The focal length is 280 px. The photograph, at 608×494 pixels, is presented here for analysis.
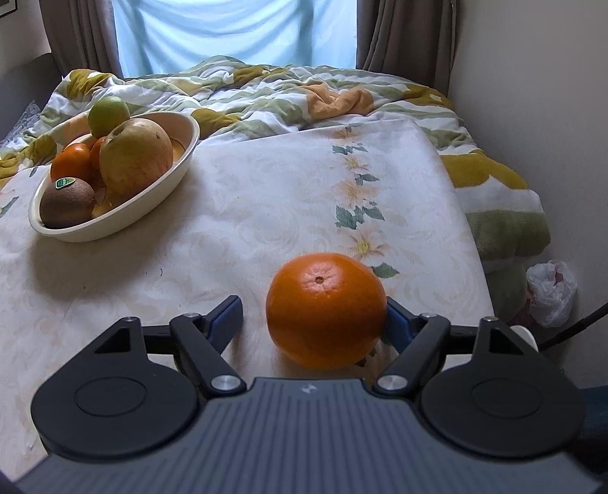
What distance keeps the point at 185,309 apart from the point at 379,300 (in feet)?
0.37

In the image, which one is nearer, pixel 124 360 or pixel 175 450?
pixel 175 450

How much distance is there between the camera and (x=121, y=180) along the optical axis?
18.9cm

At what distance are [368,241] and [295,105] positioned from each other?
0.58m

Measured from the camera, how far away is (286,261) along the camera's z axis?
0.592 feet

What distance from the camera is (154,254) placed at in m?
0.18

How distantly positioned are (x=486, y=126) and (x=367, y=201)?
862 mm

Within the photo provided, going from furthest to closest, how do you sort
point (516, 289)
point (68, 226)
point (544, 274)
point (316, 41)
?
1. point (316, 41)
2. point (544, 274)
3. point (516, 289)
4. point (68, 226)

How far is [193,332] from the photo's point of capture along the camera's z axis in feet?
0.26

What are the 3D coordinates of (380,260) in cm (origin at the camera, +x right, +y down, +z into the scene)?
(4.7, 1.7, 18.0)

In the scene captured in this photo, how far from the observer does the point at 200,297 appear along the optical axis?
6.34 inches

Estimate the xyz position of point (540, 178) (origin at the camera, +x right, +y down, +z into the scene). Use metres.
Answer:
(0.599, -0.143, 0.534)

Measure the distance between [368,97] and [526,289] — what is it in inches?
25.89

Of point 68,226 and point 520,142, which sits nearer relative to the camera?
point 68,226

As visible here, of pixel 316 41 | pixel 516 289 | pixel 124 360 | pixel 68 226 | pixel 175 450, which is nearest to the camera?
pixel 175 450

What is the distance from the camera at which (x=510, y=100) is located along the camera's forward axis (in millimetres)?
617

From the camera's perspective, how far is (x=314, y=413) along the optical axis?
4.8 centimetres

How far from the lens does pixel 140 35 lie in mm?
1059

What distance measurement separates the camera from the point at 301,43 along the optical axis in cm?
118.0

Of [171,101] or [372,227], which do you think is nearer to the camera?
[372,227]

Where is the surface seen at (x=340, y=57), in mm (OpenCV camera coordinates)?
(166, -894, 1236)

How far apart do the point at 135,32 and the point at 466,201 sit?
5.637ft

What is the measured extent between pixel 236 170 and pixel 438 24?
1.25 m
